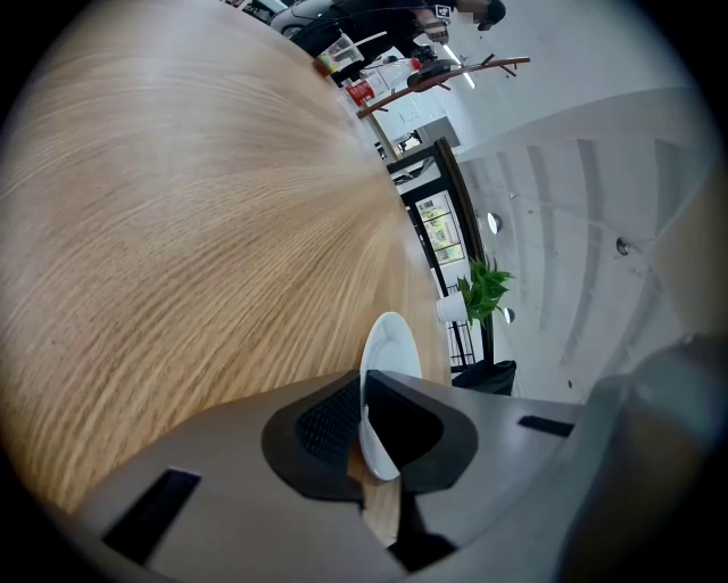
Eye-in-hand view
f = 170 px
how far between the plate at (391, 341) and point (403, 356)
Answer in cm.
2.9 centimetres

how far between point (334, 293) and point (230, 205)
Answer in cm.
8.3 centimetres

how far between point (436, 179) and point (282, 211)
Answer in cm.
76.5 centimetres

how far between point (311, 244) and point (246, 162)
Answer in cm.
6.6 centimetres

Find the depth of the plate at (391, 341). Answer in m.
0.158 metres

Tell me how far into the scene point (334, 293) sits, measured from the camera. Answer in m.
0.122 metres

